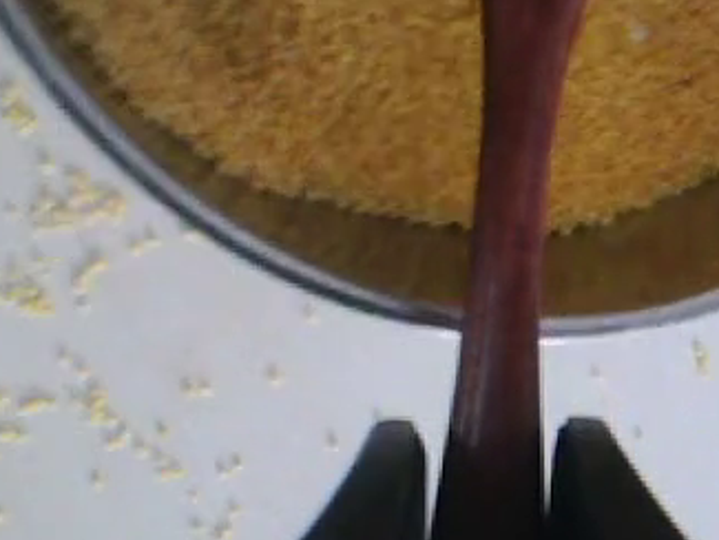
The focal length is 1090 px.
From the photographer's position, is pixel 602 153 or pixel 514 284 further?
pixel 602 153

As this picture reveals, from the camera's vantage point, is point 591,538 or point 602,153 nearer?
point 591,538

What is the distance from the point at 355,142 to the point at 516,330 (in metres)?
0.045

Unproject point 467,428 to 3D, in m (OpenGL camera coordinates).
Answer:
(0.010, -0.015, -0.103)

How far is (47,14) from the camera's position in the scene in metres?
0.116

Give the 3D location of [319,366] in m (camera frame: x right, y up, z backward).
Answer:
(-0.007, -0.017, -0.198)

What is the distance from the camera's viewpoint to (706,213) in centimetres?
14.7

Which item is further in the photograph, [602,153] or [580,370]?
[580,370]

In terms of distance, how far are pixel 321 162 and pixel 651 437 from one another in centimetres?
11.2

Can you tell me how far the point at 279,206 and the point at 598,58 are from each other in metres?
0.047

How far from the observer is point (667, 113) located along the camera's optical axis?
5.79 inches

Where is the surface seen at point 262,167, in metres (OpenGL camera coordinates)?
(-0.012, 0.013, -0.134)

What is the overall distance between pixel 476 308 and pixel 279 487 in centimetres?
11.0

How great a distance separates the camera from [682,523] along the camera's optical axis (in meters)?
0.226

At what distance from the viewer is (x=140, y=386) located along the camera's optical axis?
193 mm

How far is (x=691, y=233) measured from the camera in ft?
0.472

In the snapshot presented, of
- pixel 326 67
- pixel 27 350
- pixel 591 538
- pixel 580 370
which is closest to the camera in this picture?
pixel 591 538

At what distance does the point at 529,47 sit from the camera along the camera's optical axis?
0.106 metres

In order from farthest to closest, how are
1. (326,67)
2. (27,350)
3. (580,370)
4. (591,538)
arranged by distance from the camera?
(580,370) > (27,350) > (326,67) > (591,538)

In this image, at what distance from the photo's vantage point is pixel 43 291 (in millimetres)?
184

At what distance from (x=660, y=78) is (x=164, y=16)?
6.6cm

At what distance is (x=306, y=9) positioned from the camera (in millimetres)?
129

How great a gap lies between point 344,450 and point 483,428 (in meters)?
0.105
